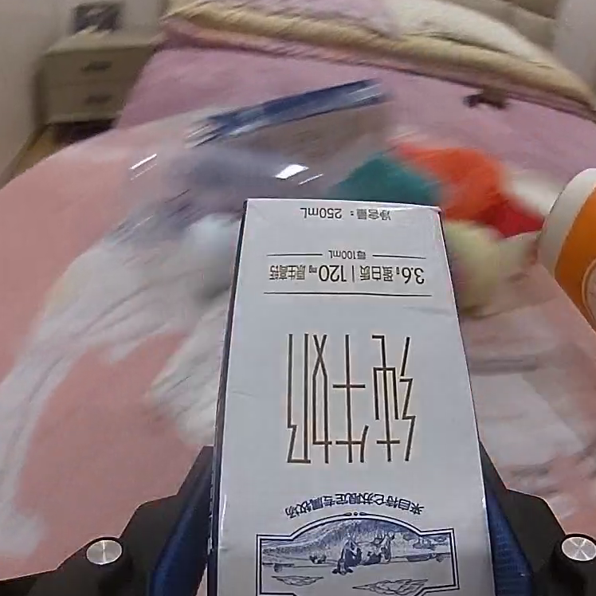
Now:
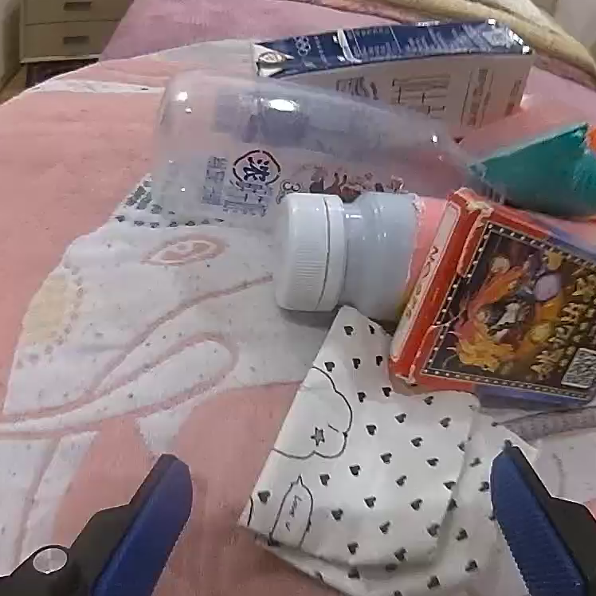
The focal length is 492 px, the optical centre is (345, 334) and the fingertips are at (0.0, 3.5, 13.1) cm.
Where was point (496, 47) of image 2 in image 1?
[365, 99]
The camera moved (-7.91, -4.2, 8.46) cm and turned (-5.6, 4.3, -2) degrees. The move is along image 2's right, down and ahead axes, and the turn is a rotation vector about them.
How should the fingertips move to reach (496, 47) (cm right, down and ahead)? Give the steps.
Same point in image 1: (365, 99)
Lens distortion: too large to triangulate
Estimated depth ≈ 20.1 cm
Right of the camera ≈ 7.4 cm
Down from the camera ≈ -14.0 cm
From the fingertips = (right, down, depth) − fingertips = (7.4, -14.0, 20.1) − (0.0, 3.5, 13.1) = (7.4, -17.5, 7.0) cm
Between the fingers? no
